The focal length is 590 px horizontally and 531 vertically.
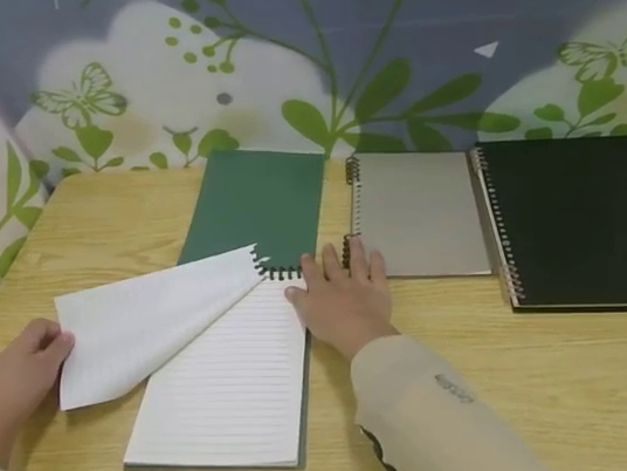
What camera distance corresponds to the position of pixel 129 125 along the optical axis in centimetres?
73.2

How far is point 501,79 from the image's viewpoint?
25.06 inches

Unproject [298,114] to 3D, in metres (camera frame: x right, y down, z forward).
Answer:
(-0.018, -0.162, 0.696)

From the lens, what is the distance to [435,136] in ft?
2.321

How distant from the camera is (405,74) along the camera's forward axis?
0.637m

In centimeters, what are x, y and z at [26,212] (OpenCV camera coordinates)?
(-35.1, -3.2, 71.9)

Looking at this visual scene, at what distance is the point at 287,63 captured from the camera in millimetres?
636

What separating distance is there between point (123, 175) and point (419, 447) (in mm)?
572

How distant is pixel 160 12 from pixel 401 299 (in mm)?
409

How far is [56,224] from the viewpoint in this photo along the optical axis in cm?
74.2

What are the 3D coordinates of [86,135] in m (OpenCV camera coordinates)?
(-0.291, -0.143, 0.744)

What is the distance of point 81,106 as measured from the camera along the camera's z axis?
0.713 metres

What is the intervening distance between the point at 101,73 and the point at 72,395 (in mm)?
401

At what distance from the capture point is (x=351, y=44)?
1.995 feet

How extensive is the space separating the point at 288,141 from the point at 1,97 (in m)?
0.360

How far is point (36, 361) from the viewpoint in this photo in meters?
0.525
